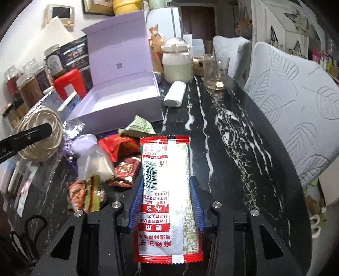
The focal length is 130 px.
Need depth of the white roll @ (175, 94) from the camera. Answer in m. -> 0.319 meters.
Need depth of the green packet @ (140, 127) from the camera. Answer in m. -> 0.221 meters.
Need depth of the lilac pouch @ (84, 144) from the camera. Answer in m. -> 0.216 meters.
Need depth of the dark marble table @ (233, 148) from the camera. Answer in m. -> 0.208 meters.
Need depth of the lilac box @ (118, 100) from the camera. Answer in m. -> 0.378 meters.
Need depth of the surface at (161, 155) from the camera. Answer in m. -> 0.135 meters.
